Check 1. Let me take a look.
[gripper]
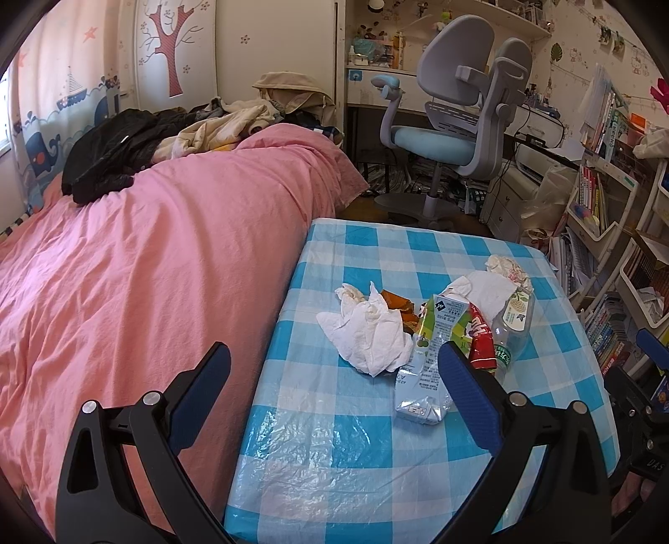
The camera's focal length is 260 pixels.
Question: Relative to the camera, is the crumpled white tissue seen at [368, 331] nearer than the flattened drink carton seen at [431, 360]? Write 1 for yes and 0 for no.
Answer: 0

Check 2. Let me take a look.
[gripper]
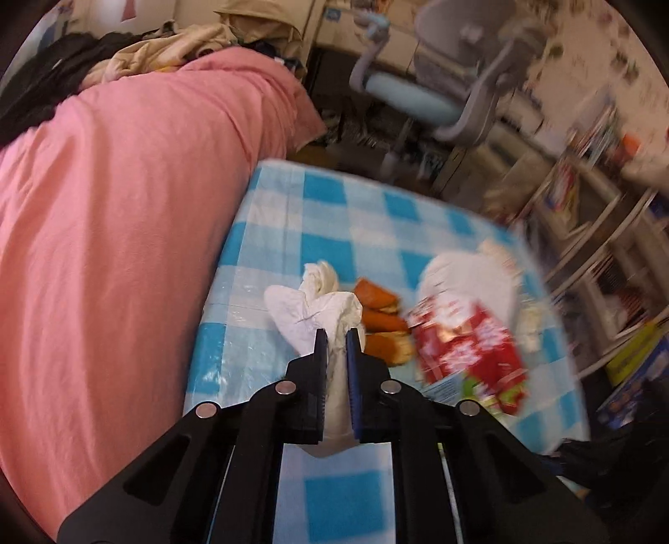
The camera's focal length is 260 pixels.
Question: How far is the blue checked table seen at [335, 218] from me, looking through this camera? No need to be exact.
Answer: The blue checked table seen at [335, 218] lies at roughly 28 cm from the camera.

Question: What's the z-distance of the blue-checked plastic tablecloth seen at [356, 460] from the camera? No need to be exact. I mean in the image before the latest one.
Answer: The image puts the blue-checked plastic tablecloth seen at [356, 460] at a depth of 18 cm.

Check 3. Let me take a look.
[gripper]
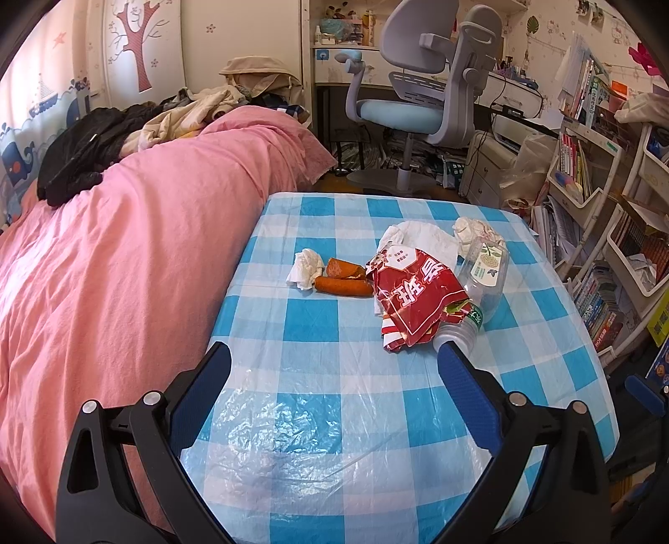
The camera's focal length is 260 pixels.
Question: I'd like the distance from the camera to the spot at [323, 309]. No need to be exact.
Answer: The camera sees the spot at [323, 309] at a depth of 28 cm.

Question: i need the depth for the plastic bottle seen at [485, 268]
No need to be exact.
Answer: Seen from the camera, the plastic bottle seen at [485, 268] lies at a depth of 25 cm.

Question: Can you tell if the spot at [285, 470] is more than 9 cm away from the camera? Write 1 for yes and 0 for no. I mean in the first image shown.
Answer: 1

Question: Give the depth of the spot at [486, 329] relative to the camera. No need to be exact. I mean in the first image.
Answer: Relative to the camera, the spot at [486, 329] sits at a depth of 23 cm.

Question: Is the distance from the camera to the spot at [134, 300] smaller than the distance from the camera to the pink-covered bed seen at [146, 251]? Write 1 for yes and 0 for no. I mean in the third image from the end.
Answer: 1

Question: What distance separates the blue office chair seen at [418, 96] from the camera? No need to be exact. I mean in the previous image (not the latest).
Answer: The blue office chair seen at [418, 96] sits 50 cm from the camera.

